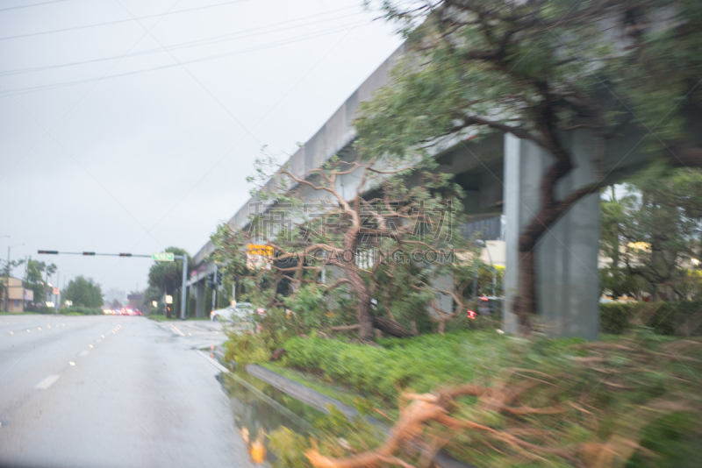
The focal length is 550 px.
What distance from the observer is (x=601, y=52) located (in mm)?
6738

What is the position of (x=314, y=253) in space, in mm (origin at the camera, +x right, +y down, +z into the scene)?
(-893, 484, 13398)

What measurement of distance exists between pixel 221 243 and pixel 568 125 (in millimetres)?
8328

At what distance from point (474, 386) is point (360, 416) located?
1364 mm

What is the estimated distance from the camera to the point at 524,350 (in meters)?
5.27

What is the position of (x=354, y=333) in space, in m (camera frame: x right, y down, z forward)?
(0.09, 2.26, 12.41)

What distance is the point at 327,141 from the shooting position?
16.5 metres

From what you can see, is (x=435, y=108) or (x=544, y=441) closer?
(x=544, y=441)

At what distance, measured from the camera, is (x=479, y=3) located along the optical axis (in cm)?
706

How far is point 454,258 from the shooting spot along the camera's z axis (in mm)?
13125

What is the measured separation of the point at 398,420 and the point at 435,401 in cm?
65

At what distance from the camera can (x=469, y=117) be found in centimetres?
806

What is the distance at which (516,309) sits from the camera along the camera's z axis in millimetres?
8375

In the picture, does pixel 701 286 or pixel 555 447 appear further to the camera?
pixel 701 286

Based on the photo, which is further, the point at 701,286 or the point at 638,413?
the point at 701,286

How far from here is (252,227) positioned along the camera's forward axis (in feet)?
45.6

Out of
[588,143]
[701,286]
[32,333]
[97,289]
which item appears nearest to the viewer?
[588,143]

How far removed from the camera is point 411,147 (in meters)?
9.16

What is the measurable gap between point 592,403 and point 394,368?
3.33m

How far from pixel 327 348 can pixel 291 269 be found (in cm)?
355

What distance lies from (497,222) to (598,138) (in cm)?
2756

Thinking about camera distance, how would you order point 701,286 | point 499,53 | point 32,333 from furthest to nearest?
1. point 32,333
2. point 701,286
3. point 499,53

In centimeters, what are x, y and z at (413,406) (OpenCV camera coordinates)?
(56, 154, 488)
